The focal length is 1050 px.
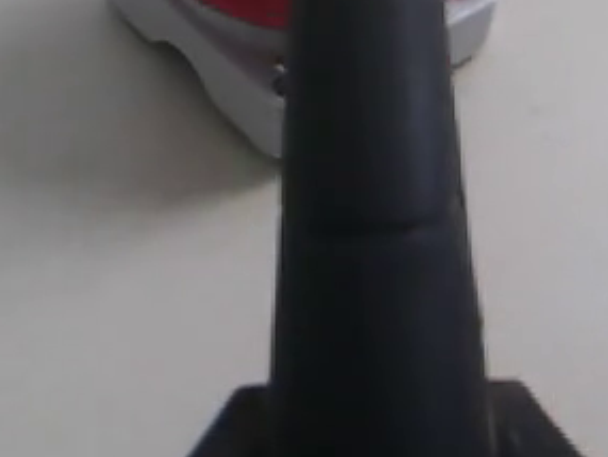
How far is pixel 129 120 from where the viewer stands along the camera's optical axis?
0.28m

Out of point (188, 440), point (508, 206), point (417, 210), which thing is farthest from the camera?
point (508, 206)

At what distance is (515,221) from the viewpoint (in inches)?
10.82

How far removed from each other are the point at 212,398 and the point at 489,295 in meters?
0.07

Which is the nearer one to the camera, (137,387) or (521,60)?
(137,387)

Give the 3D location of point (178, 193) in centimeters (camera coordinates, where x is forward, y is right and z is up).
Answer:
(27.2, -3.2, 0.9)

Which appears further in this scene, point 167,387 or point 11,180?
point 11,180

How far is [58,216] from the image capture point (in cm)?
26.5

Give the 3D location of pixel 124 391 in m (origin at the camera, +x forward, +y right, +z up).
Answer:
(0.241, -0.040, -0.036)

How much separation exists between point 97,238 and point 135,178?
20 mm

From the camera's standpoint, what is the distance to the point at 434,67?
0.10m

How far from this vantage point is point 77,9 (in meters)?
0.31

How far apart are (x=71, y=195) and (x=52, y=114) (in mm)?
27

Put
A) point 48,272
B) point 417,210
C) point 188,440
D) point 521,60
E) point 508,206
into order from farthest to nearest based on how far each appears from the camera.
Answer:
point 521,60, point 508,206, point 48,272, point 188,440, point 417,210

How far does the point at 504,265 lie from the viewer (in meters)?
0.27

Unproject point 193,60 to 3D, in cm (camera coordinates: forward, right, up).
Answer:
(28.0, -3.0, 4.5)

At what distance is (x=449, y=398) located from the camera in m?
0.09

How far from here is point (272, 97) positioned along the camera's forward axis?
260mm

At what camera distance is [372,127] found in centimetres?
9.2

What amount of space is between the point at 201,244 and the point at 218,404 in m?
0.04

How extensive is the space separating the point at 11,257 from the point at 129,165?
38mm

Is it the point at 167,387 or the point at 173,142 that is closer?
the point at 167,387

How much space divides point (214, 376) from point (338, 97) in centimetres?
15.9
